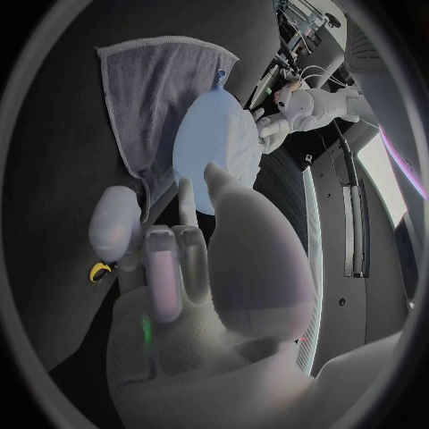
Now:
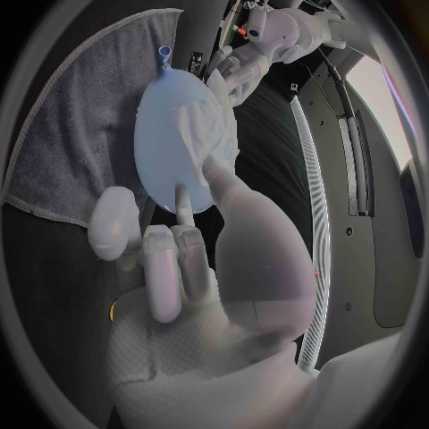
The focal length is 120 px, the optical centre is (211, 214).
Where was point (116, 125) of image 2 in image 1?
[175, 109]
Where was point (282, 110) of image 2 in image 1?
[295, 177]
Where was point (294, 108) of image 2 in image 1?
[305, 177]
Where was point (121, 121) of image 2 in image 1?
[179, 108]
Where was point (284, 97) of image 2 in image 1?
[298, 166]
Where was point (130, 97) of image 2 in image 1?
[189, 98]
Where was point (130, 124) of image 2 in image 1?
[181, 117]
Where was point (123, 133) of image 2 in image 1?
[176, 119]
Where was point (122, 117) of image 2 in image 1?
[180, 107]
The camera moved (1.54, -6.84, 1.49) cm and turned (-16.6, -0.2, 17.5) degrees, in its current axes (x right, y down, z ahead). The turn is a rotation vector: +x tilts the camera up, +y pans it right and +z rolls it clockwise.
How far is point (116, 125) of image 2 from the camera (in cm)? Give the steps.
Same point in image 1: (175, 109)
Lens distortion: too large to triangulate
Depth by eye ≈ 11.0 cm
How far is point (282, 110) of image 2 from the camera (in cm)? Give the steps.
Same point in image 1: (295, 177)
Lens distortion: too large to triangulate
Depth by eye ≈ 152.0 cm
